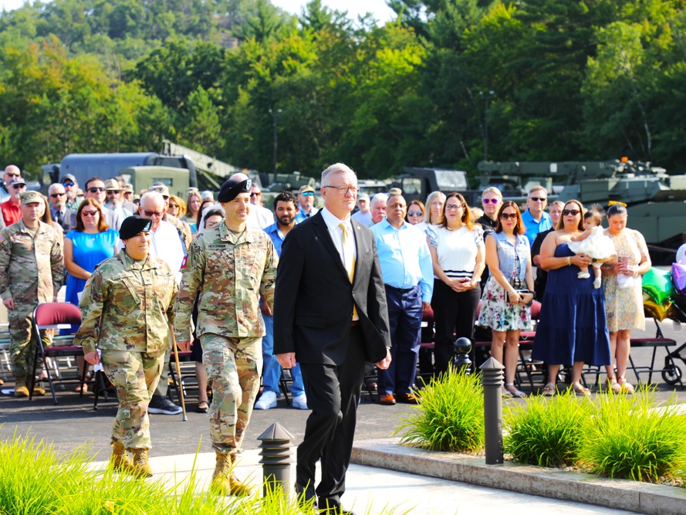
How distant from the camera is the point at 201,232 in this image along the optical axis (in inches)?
286

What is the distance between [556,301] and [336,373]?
5.49 metres

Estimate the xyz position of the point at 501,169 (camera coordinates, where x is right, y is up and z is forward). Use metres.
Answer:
(5.62, 3.13, 39.31)

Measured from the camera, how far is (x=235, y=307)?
23.2 ft

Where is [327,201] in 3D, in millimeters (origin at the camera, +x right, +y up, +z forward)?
(-88, 320, 6282)

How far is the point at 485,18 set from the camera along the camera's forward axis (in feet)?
255

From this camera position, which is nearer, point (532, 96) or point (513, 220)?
point (513, 220)

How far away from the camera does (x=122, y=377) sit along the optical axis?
736 centimetres

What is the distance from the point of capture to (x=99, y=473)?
532 cm

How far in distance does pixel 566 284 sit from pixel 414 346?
1664mm

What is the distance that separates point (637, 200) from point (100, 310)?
2677 cm

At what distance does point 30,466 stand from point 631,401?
4183 mm

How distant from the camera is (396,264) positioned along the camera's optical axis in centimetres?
1084

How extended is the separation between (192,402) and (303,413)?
1.38 metres

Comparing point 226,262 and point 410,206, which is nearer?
point 226,262

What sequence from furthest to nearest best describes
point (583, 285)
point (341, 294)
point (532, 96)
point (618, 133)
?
1. point (532, 96)
2. point (618, 133)
3. point (583, 285)
4. point (341, 294)

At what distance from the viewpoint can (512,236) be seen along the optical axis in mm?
11473

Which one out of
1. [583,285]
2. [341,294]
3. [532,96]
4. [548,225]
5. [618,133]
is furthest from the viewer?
[532,96]

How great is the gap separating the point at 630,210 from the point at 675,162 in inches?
1051

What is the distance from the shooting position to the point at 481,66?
254 feet

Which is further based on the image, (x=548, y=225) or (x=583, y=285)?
(x=548, y=225)

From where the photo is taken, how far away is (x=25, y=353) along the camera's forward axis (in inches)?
447

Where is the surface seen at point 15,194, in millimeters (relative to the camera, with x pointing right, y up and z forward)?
(-4074, 788, 13809)
